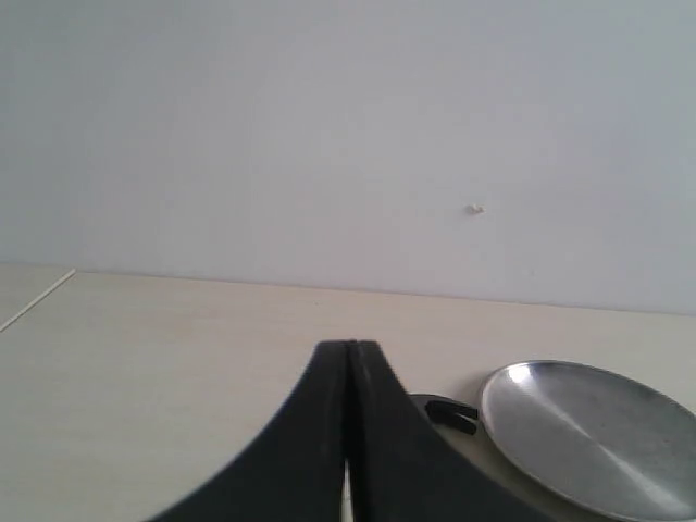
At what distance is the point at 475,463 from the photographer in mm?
425

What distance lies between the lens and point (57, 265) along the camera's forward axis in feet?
2.330

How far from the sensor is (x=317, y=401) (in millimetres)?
88

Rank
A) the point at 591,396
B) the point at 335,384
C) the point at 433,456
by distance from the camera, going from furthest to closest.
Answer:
the point at 591,396 > the point at 335,384 > the point at 433,456

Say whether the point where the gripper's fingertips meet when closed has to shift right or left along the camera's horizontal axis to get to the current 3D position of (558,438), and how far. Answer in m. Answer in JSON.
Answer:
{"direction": "right", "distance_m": 0.177}

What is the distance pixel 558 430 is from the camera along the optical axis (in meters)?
0.467

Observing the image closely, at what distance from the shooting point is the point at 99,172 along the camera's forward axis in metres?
0.650

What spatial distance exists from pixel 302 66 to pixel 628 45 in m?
0.345

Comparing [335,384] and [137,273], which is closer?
[335,384]

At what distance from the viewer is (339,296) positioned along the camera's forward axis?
2.267 ft

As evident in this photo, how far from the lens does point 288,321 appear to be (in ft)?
2.038

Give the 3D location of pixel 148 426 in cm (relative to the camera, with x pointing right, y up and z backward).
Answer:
(-16.1, -15.5, -44.1)

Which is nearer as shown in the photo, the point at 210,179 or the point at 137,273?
the point at 210,179

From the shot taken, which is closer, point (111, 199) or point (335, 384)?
point (335, 384)

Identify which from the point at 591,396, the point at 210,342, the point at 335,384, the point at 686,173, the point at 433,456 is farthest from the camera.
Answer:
the point at 686,173

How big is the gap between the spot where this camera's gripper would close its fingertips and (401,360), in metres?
0.452

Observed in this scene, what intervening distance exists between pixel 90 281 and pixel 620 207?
661mm

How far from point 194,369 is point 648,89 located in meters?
0.562

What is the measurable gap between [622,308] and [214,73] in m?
0.586

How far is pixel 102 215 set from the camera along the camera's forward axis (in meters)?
0.675

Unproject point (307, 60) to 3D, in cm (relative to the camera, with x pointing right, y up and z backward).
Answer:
(-4.2, 19.1, -58.3)

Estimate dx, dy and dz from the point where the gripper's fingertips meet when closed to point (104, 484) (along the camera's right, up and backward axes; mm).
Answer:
(-172, -143, -263)

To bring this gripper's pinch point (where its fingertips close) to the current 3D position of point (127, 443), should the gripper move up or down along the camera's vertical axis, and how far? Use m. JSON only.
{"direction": "down", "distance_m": 0.129}

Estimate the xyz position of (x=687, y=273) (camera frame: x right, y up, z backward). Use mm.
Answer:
(430, -46, -680)

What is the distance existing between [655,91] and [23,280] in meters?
0.776

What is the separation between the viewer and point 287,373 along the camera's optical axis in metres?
0.523

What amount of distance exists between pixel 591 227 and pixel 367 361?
631 mm
